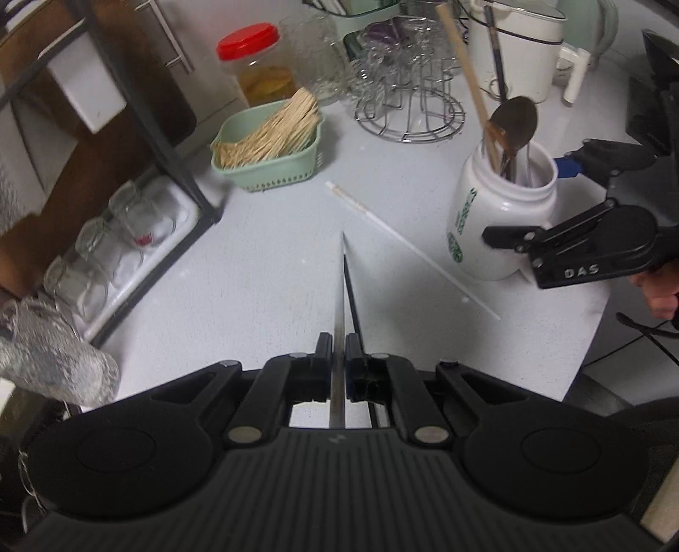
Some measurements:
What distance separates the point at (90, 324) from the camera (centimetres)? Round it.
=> 32 centimetres
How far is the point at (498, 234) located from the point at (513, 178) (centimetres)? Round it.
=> 5 centimetres
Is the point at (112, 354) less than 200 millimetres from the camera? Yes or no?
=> No
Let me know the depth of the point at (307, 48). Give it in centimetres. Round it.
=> 40 centimetres
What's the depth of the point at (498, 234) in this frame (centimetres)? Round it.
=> 22 centimetres
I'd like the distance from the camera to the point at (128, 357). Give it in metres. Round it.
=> 0.31 metres
